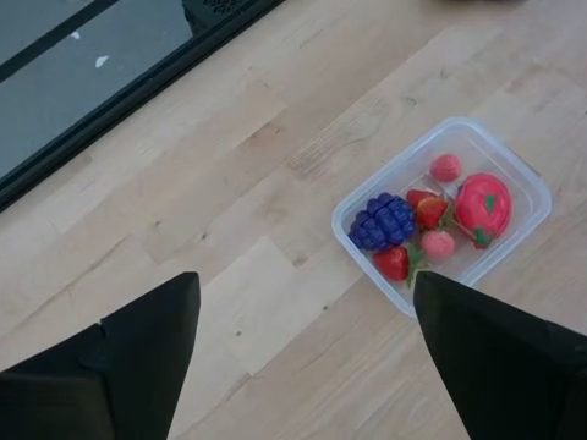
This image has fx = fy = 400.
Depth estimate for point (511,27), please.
Seen from the camera, point (511,27) lies at a depth of 46.8cm.
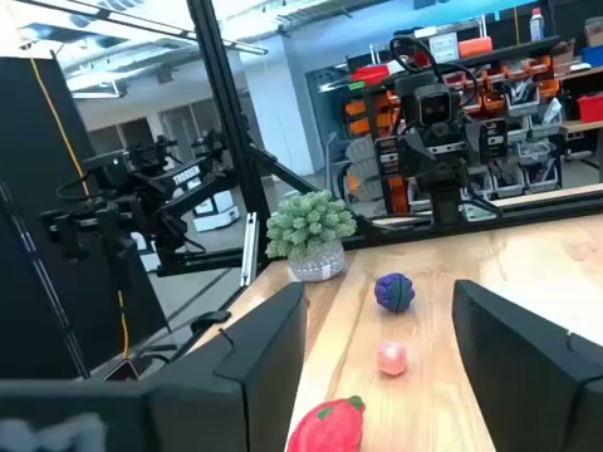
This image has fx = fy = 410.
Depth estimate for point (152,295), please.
Seen from the camera, point (152,295) lies at a depth of 284.2cm.
